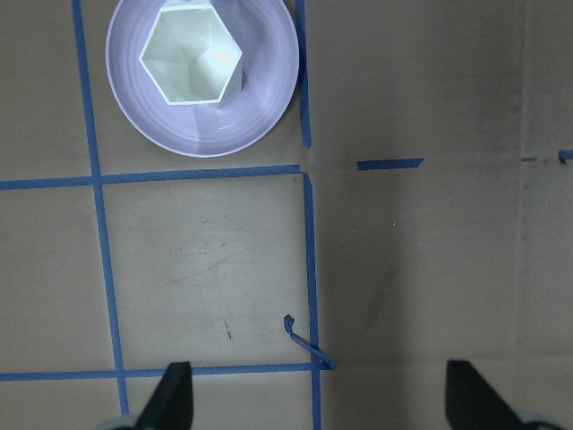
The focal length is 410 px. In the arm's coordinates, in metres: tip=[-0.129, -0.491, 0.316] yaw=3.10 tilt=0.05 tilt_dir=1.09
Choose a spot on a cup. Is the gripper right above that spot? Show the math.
Cup: pixel (190, 50)
Going straight down, the gripper lands at: (306, 224)
Gap right in the picture ≈ -0.119 m
Gap up in the picture ≈ 0.185 m
Picture right, in the arm's axes = (cos(yaw), sin(yaw)) = (cos(3.10), sin(3.10)) = (-0.999, 0.042)
Picture up, in the arm's axes = (-sin(yaw), cos(yaw)) = (-0.042, -0.999)
Move = gap right × picture right + gap up × picture up = -0.119 × (-0.999, 0.042) + 0.185 × (-0.042, -0.999) = (0.111, -0.190) m
New position = tip + move = (-0.129, -0.491) + (0.111, -0.190) = (-0.018, -0.681) m
Distance to move = √(0.111² + (-0.190)²) = 0.220 m
Lined up (within 0.02 m)? 0.220 ≥ 0.02, so no
